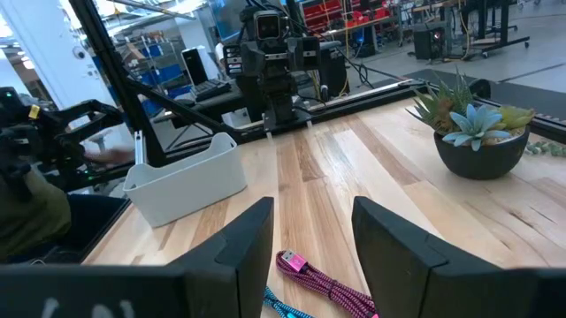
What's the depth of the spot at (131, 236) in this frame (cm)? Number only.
48.6
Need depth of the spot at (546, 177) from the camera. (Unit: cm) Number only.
34.5
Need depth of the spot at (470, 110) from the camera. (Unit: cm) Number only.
33.7
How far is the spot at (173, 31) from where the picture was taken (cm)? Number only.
381.7
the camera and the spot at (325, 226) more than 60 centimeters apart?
no
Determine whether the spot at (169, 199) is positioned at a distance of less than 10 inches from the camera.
no
